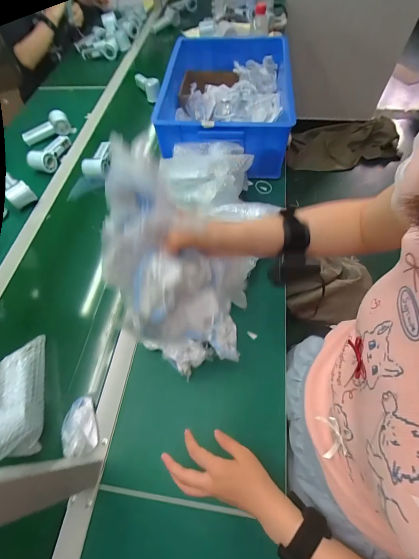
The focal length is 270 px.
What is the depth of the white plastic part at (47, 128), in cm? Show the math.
Endpoints: (21, 137), (70, 122)
Actual size ~ 16.4 cm
Apparent size = sqrt((70 - 21)**2 + (137 - 122)**2) = 51 px
Depth = focal length * actual size / apparent size = 270 * 16.4 / 51 = 86.8 cm
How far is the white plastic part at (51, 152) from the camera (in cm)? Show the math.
Endpoints: (28, 165), (71, 142)
Actual size ~ 14.7 cm
Apparent size = sqrt((71 - 28)**2 + (165 - 142)**2) = 49 px
Depth = focal length * actual size / apparent size = 270 * 14.7 / 49 = 81.0 cm
